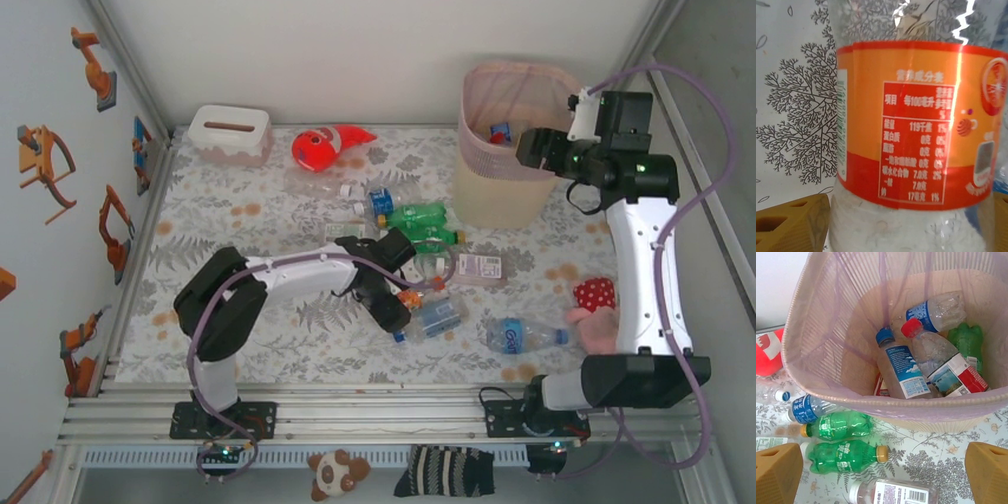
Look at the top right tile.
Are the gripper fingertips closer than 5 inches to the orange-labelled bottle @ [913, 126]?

Yep.

